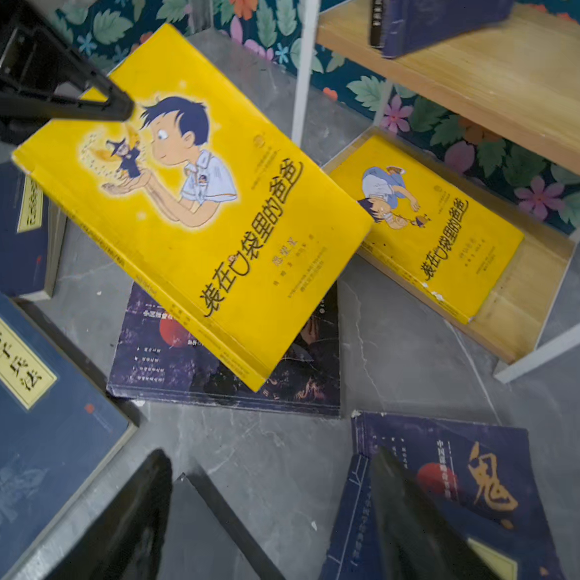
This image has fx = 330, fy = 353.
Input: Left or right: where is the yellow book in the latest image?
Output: left
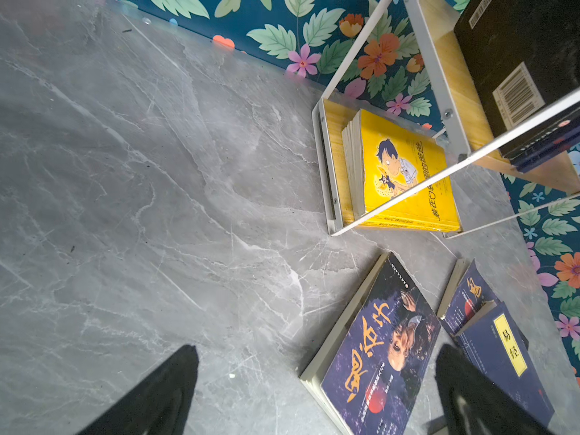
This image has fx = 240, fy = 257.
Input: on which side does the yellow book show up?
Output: right
